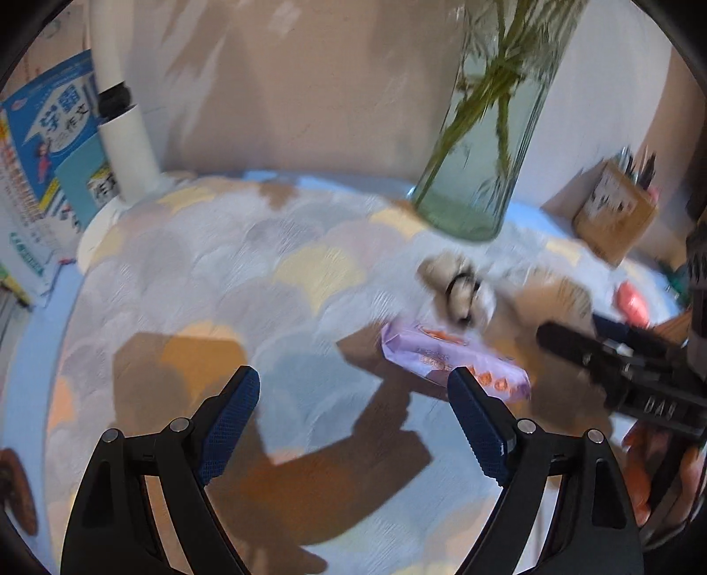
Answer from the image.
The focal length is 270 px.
Input: Would you say the point at column 133, row 374 sits under 90 mm away from the camera? Yes or no?
Output: No.
Input: Please report the distance between the lens and the point at column 437, row 266. Tell me briefly.
Output: Around 177 mm.
Input: I want to know how far the point at column 565, row 354 is from the camera. Tell me briefly.
Output: I'd say 109 mm.
Input: How far is the point at column 304, row 388 from me, looking through this camera? Tell me briefly.
Output: 136 mm, roughly.
